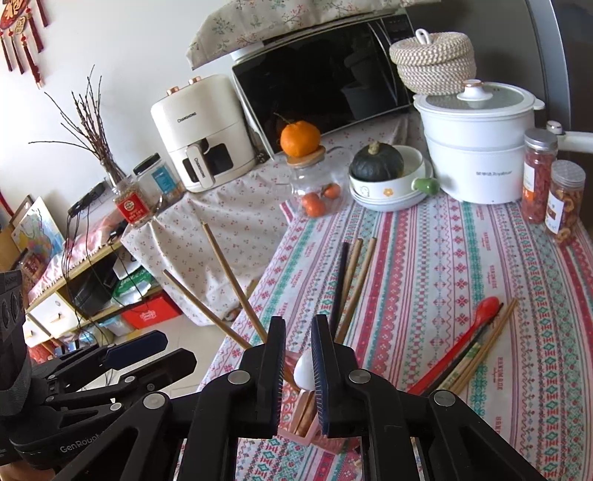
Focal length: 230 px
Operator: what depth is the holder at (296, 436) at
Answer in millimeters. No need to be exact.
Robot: 177mm
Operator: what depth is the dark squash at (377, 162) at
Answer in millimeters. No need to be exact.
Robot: 468mm
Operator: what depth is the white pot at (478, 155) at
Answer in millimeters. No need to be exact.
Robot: 344mm
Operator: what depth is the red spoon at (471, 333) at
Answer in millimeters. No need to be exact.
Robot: 269mm
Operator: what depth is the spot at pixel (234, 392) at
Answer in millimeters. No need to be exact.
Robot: 70mm
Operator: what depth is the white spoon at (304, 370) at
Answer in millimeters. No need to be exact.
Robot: 199mm
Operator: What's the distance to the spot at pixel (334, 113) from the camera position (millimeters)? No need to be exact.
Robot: 601mm
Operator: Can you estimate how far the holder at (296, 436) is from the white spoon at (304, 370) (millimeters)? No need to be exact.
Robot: 56mm
